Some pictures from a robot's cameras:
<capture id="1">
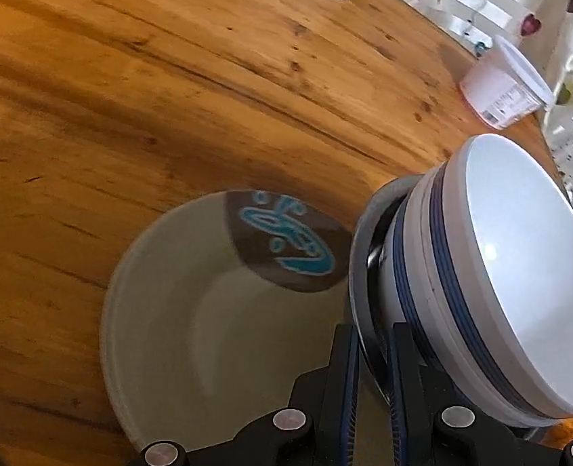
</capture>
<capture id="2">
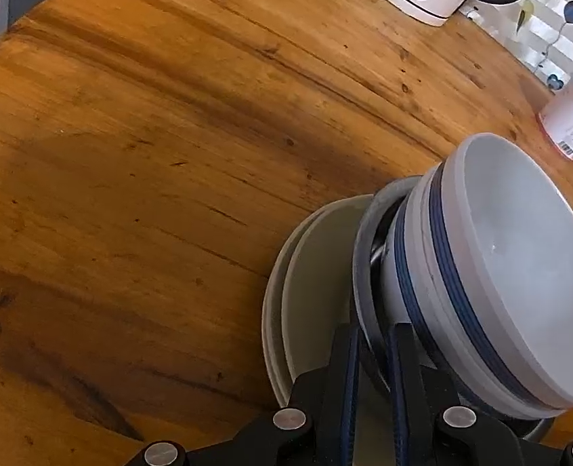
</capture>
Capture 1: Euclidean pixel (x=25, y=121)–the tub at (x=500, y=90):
48.9 centimeters
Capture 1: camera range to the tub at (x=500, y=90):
44.1 centimeters
